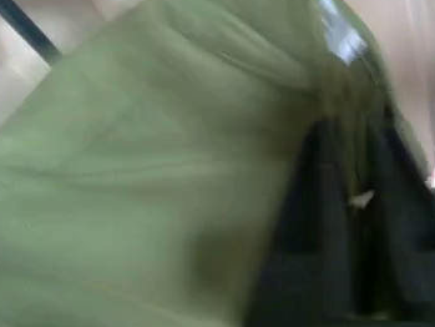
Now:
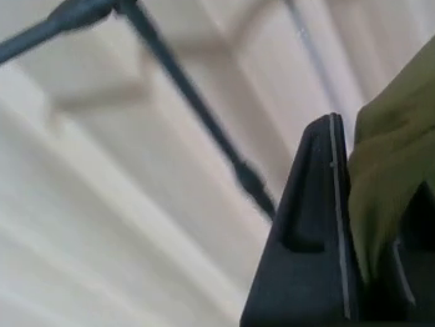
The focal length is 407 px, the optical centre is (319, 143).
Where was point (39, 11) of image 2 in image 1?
out of view
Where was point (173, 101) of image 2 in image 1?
[32, 61]
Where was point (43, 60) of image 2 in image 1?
out of view
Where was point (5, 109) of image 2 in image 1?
out of view
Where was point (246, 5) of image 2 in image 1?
out of view
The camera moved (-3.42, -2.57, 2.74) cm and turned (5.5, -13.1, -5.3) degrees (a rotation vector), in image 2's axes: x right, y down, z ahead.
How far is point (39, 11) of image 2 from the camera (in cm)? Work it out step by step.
In image 1: out of view, so can't triangulate
Depth by eye ≈ 58.0 cm
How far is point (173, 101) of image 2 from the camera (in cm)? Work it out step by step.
In image 1: (32, 61)
Lens distortion: too large to triangulate
Depth by eye ≈ 72.6 cm
